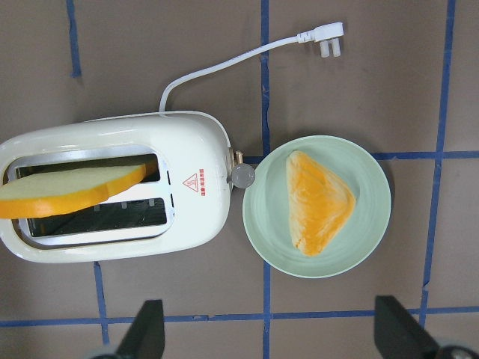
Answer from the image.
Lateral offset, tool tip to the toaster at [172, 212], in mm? 77mm to the left
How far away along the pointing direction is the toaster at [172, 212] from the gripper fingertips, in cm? 16.8cm
